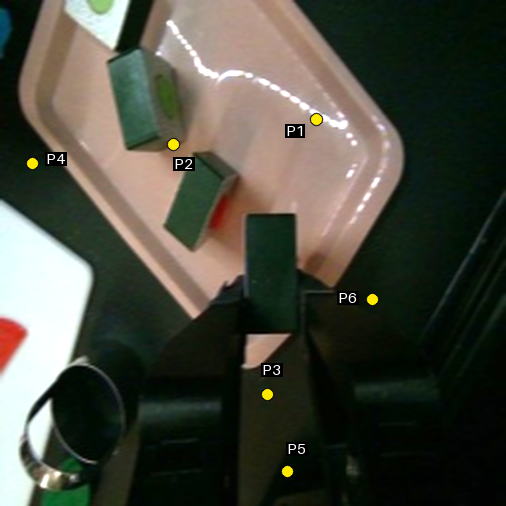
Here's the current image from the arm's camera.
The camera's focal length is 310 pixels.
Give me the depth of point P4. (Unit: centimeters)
Approx. 21.7 centimetres
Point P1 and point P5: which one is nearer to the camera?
Point P1
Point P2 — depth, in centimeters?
Approx. 19.5 centimetres
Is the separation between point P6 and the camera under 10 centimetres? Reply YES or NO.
NO
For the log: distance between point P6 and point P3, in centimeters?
Approx. 8.5 centimetres
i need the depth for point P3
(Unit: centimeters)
Approx. 21.4 centimetres
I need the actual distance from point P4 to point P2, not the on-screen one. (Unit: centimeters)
Approx. 10.9 centimetres
